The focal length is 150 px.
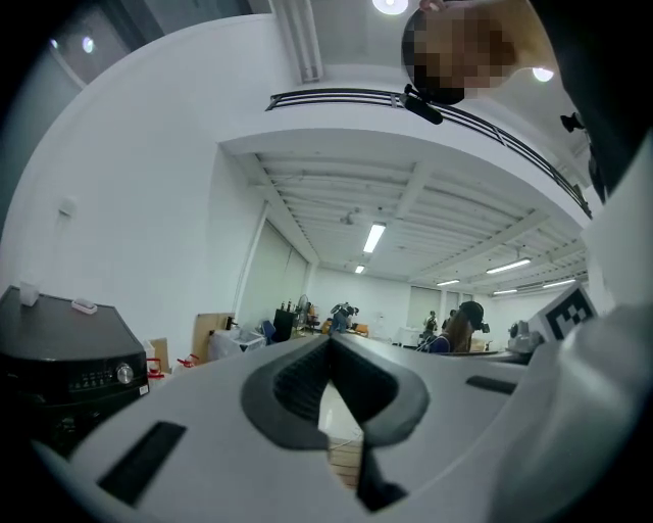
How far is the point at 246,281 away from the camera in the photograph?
87.28 inches

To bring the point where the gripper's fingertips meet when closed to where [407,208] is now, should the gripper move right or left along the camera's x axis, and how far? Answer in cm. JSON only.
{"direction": "right", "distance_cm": 96.3}

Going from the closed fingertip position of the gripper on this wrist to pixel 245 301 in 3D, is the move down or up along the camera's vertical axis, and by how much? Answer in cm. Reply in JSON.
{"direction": "down", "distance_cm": 61.1}

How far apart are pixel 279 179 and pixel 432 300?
6.436m

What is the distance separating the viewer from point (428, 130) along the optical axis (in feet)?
2.712

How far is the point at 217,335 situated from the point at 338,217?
245.2 cm

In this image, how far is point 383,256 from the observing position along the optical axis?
413.6 centimetres

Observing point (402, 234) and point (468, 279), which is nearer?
point (402, 234)

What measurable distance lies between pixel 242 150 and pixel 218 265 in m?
1.223

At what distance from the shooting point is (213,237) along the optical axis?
4.501 ft

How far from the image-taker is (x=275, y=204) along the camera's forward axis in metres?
2.347

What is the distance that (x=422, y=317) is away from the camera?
520.0cm

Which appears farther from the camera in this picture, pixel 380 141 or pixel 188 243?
pixel 188 243

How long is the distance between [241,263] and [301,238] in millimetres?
2041

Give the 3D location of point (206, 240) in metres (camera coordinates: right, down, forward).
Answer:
(-1.196, -0.192, 1.290)

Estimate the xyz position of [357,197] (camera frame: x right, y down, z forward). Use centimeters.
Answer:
(41.3, -86.4, 202.6)

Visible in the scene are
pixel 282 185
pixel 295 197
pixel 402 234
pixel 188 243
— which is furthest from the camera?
pixel 402 234

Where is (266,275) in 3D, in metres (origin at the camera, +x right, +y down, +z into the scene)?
(-1.172, 0.295, 2.841)

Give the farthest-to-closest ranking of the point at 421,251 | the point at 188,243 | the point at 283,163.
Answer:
1. the point at 421,251
2. the point at 283,163
3. the point at 188,243

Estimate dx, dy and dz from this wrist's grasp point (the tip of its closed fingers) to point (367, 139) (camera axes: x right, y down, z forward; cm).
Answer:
(29.0, -95.0, 84.6)

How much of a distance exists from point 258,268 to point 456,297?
283.71 inches

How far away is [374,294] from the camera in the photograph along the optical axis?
5.543m

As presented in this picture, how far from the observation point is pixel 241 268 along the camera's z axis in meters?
1.912

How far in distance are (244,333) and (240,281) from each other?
0.693 meters

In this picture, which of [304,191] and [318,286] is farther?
[318,286]

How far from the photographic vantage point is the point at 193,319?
3.899 feet

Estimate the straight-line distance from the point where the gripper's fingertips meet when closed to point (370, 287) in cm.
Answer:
583.4
